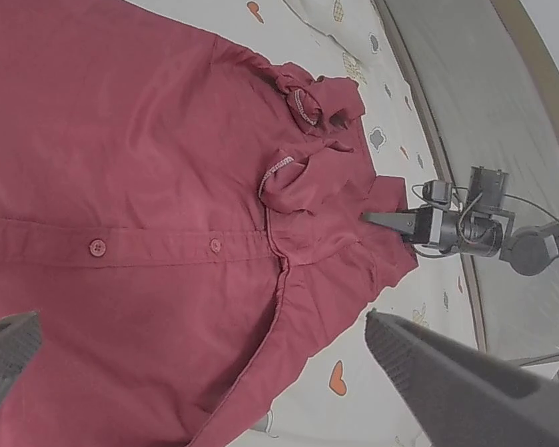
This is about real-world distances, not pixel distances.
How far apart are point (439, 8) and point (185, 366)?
1187mm

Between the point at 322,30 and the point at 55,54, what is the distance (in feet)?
1.755

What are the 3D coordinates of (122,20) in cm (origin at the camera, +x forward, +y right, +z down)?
(26.4, -14.3, -19.0)

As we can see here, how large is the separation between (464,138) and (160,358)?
0.983 m

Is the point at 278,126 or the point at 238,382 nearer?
the point at 238,382

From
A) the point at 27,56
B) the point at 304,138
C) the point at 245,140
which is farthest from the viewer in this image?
the point at 304,138

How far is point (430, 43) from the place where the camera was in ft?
3.214

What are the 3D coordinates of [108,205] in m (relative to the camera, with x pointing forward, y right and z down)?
(0.231, -0.122, -0.010)

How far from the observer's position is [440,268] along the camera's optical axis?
0.804 metres

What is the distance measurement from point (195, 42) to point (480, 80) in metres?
0.900

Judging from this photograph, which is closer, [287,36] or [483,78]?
[287,36]

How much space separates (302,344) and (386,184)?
0.337 metres

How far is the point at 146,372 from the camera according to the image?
23.5 centimetres

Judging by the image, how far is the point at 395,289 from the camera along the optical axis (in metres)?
0.593

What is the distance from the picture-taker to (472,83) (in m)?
0.910

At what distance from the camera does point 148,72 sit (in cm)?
28.2

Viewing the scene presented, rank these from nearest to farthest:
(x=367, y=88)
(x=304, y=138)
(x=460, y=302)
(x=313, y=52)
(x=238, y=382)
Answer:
(x=238, y=382)
(x=304, y=138)
(x=313, y=52)
(x=367, y=88)
(x=460, y=302)

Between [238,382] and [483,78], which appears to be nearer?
[238,382]

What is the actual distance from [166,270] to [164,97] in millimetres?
159

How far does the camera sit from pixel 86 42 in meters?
0.235

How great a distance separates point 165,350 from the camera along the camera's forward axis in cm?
25.0

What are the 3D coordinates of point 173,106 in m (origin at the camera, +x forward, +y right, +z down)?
(0.302, -0.098, -0.110)

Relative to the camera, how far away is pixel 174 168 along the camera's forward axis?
0.941 feet
